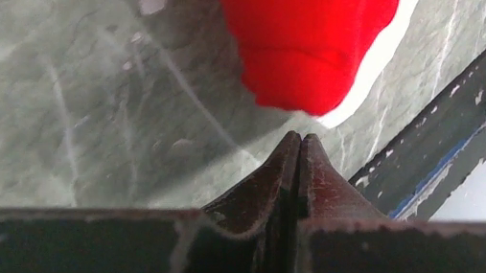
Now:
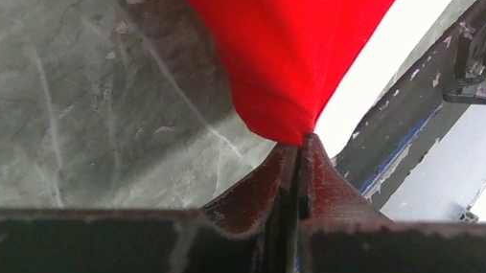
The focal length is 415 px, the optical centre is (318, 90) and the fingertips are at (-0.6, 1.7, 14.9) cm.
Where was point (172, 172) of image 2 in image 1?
[191, 186]
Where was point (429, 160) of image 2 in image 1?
[473, 182]
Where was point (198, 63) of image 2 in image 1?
[218, 75]
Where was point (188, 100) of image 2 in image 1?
[208, 112]
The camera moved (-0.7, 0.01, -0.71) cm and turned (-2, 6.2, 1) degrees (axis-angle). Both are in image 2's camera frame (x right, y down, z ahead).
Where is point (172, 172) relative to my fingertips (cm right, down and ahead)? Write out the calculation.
Match in image 1: (191, 186)
Lens distortion: small
Without the rotation = (191, 186) rotated by (2, -6.2, -1) degrees = (143, 177)
Disparity in x = 143 − 172 = -29 px
Pixels from centre = 143 − 318 = -175 px
Depth = (focal length × move right − pixels from centre × move ahead) / disparity = (415 × (-0.7) − (-175) × (-0.71)) / (-29) = (-290.5 − 124.25) / (-29) = -414.75 / (-29) = 14.3 cm
Right of the camera = (x − centre x) × depth / focal length = (172 − 318) × 14.3 / 415 = -5.0 cm
Down from the camera = (y − centre y) × depth / focal length = (172 − 90) × 14.3 / 415 = 2.8 cm
Offset = (right, down, depth) − fingertips = (-5.0, 2.8, 14.3) − (-0.6, 1.7, 14.9) = (-4.4, 1.1, -0.6) cm
Between the fingers? maybe
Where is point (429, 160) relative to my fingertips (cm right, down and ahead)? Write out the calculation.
Match in image 1: (473, 182)
Lens distortion: small
Without the rotation = (473, 182) rotated by (2, -6.2, -1) degrees = (424, 162)
Disparity in x = 424 − 429 = -5 px, too small to triangulate
Estimated depth ≈ 38.0 cm
Right of the camera = (x − centre x) × depth / focal length = (429 − 318) × 38.0 / 415 = 10.2 cm
Down from the camera = (y − centre y) × depth / focal length = (160 − 90) × 38.0 / 415 = 6.4 cm
Offset = (right, down, depth) − fingertips = (10.2, 6.4, 38.0) − (-0.6, 1.7, 14.9) = (10.8, 4.7, 23.1) cm
Between the fingers? no
